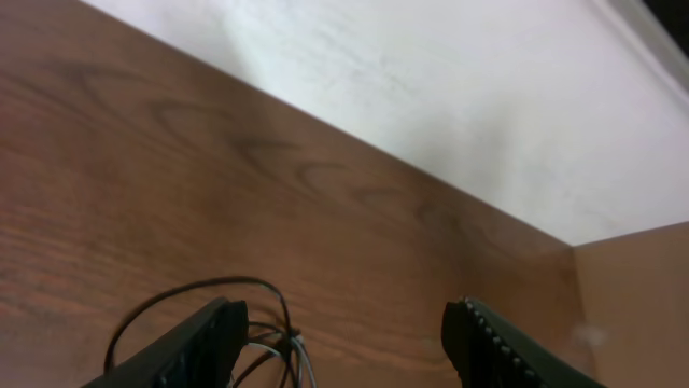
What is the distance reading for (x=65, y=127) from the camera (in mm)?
370

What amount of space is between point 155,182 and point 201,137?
0.279 ft

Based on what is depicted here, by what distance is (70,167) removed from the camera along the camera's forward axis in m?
0.36

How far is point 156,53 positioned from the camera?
456 millimetres

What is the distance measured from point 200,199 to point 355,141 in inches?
11.09

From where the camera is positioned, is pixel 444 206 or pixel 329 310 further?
pixel 444 206

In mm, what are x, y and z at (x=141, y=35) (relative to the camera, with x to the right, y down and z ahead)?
(-268, -208, 452)

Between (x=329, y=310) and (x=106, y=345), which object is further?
(x=329, y=310)

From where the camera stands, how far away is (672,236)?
757 mm

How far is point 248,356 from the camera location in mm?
395

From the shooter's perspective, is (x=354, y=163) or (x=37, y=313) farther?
(x=354, y=163)

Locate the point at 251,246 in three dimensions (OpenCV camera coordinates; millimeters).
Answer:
(-121, 65, 441)

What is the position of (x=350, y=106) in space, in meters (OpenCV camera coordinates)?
(0.005, -0.137, 0.542)

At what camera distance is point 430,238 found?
2.060ft

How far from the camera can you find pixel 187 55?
48.0 cm

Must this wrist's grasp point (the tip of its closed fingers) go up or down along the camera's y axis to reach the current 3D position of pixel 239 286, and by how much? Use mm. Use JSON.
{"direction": "down", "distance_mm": 75}

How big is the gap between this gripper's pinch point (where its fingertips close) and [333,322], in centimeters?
39.7

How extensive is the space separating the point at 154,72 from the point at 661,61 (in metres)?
0.64

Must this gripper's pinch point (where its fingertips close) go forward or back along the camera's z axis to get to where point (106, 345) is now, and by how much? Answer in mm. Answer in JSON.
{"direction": "forward", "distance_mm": 233}

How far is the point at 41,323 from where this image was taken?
309 millimetres

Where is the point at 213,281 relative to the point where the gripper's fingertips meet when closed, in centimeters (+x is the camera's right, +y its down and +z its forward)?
(-15.2, 6.7, 30.6)

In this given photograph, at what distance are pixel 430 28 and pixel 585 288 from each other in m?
0.80

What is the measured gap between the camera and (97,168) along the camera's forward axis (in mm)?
373

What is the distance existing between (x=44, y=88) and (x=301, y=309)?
38.1 centimetres

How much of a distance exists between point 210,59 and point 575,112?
20.77 inches

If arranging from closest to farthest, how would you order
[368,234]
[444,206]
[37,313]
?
[37,313] → [368,234] → [444,206]

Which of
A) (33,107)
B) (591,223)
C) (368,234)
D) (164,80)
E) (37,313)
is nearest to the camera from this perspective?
(37,313)
